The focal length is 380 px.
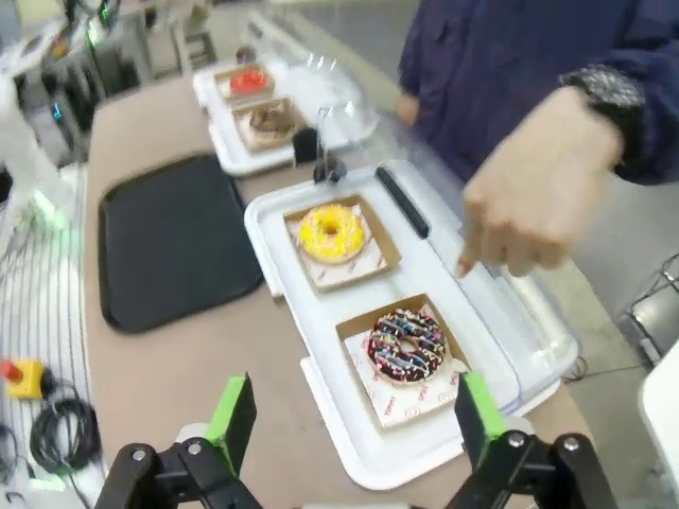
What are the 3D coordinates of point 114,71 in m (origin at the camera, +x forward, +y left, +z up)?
(1.996, 1.496, 1.263)

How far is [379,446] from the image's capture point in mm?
397

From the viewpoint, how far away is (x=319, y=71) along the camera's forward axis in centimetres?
55.0

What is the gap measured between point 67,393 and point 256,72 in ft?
2.66

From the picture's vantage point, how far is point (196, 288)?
0.52 meters

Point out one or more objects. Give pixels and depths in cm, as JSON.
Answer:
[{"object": "brown holder", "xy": [350, 332], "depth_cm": 46.9}, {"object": "tray", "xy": [171, 239], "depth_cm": 57.5}]

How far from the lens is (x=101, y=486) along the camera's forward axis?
0.45 metres

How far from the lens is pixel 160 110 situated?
802 millimetres

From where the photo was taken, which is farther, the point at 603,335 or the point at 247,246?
the point at 603,335

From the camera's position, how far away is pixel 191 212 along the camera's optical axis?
1.992 feet

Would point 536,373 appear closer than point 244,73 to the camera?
Yes

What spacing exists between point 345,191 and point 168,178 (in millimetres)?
336

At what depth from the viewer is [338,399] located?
0.43 meters

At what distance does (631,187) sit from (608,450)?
170.9 centimetres

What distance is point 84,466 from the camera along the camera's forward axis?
0.45 metres

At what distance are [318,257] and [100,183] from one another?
49.7 cm

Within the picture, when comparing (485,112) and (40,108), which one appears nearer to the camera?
(485,112)

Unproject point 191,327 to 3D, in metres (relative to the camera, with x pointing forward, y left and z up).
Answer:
(0.486, 0.201, -0.087)
